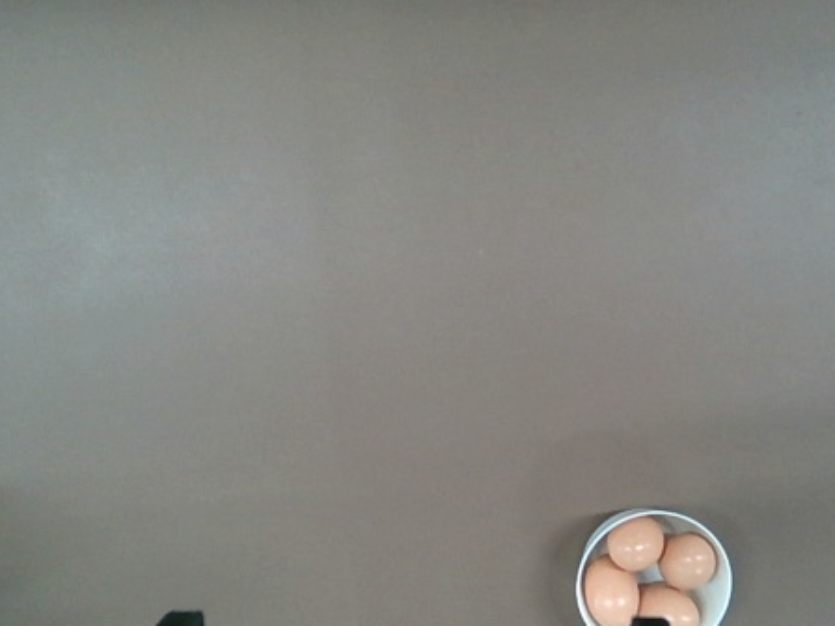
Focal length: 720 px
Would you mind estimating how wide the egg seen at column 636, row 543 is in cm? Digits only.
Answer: 4.4
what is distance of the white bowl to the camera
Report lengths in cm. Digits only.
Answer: 56.2
